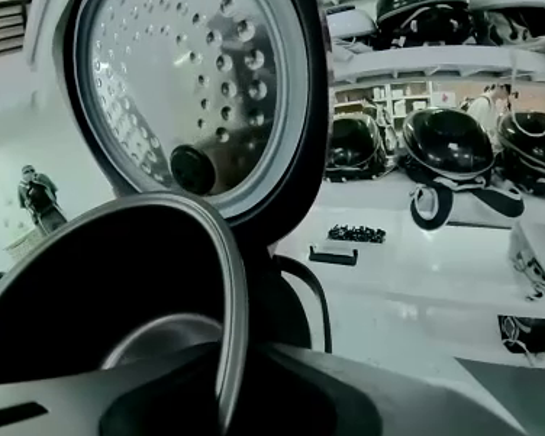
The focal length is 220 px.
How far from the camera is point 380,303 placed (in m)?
0.619

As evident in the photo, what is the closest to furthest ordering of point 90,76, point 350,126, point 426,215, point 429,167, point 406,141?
point 90,76
point 426,215
point 429,167
point 406,141
point 350,126

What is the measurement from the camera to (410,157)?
0.746 m

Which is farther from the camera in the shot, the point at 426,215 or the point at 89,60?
the point at 426,215

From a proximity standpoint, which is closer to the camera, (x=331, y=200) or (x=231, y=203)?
(x=231, y=203)

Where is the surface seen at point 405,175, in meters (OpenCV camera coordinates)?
(0.514, -0.167, 0.796)

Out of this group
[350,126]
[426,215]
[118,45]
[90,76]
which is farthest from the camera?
[350,126]

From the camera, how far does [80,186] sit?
2.931m

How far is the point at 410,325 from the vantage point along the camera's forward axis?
0.550 meters

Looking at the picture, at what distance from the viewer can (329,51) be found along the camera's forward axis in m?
0.096

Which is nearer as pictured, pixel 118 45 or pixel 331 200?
pixel 118 45

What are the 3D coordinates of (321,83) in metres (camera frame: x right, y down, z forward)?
(0.029, -0.077, 0.116)

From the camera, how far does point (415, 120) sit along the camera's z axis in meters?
0.756

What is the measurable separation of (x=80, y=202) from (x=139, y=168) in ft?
13.680

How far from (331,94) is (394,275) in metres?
0.734

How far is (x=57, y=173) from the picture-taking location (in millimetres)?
2555

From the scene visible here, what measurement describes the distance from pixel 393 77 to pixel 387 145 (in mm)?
389

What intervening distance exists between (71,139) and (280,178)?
4392mm

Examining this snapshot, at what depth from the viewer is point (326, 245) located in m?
0.803

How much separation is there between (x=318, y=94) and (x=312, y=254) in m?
0.715

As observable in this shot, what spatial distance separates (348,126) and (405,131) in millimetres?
229

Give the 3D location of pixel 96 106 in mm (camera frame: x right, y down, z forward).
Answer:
(-180, -122, 176)

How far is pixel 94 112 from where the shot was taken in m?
0.180
